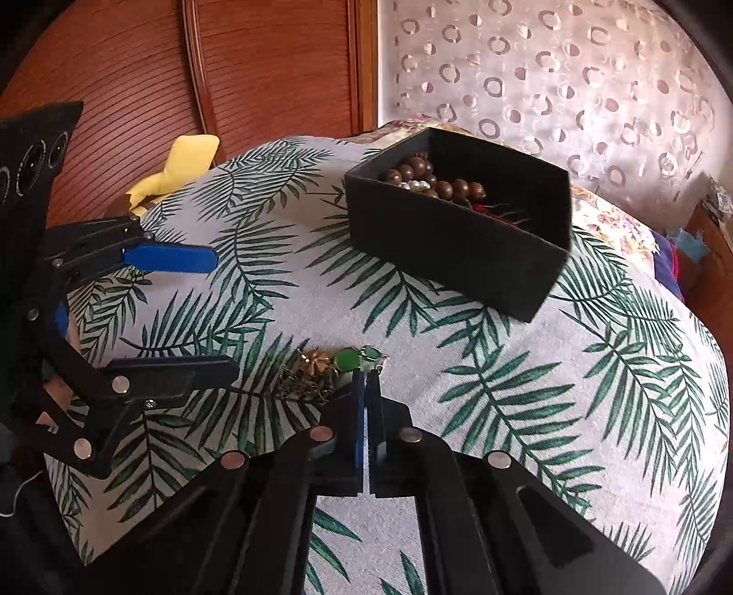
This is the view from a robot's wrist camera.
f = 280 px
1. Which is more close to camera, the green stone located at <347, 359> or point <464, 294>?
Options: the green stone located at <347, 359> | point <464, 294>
the green stone located at <347, 359>
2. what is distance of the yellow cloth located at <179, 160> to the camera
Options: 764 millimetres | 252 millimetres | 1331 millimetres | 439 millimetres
439 millimetres
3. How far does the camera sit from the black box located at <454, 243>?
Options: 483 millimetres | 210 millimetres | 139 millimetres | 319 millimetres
139 millimetres
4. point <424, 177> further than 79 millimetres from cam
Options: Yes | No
Yes
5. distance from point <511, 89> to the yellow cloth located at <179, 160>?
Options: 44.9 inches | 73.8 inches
73.8 inches
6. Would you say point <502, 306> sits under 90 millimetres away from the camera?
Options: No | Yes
No
